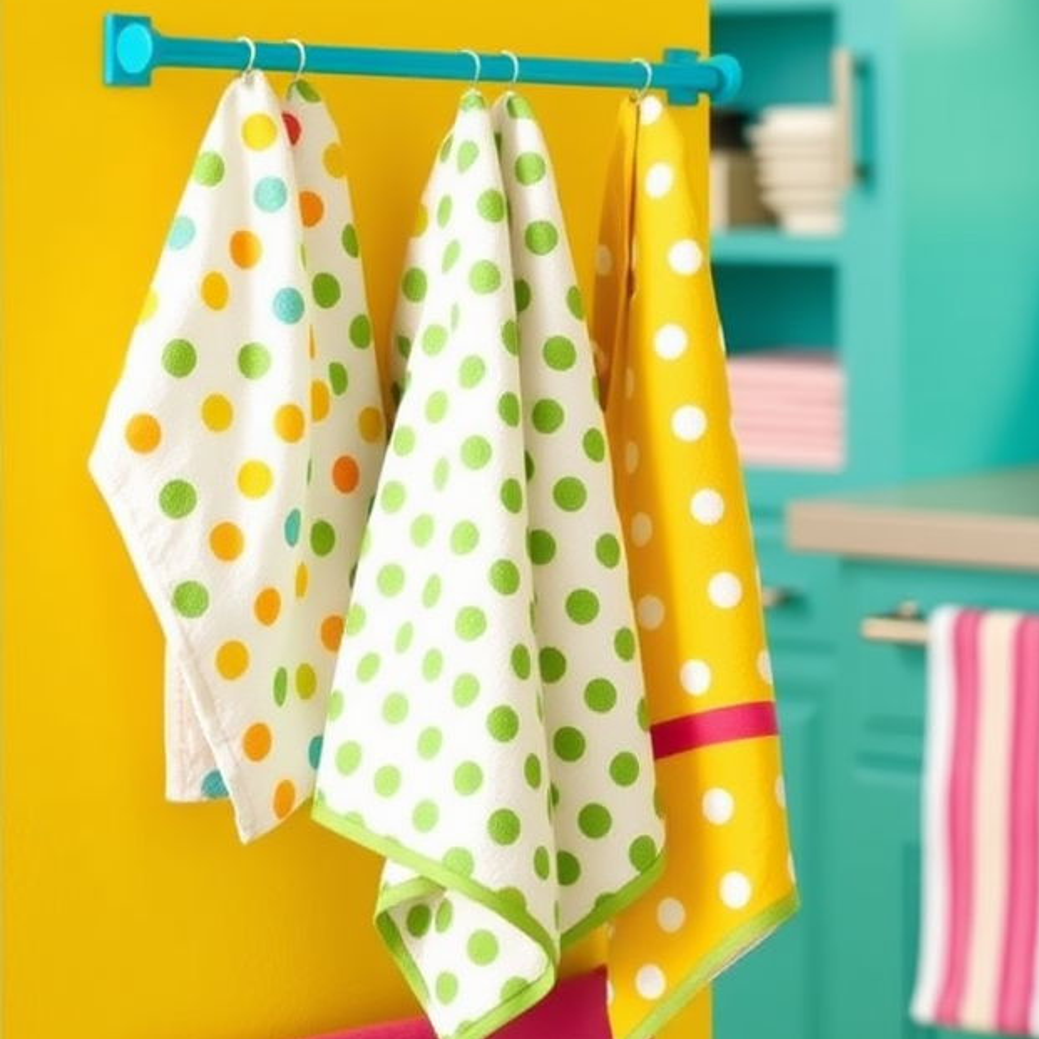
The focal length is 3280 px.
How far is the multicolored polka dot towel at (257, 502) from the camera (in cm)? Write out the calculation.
Endpoints: (315, 91), (170, 803)
Actual size: about 31.0 cm
Apparent size = sqrt((315 - 170)^2 + (803 - 91)^2) = 727 px
Depth = focal length * actual size / apparent size = 3280 * 31.0 / 727 = 139.9 cm
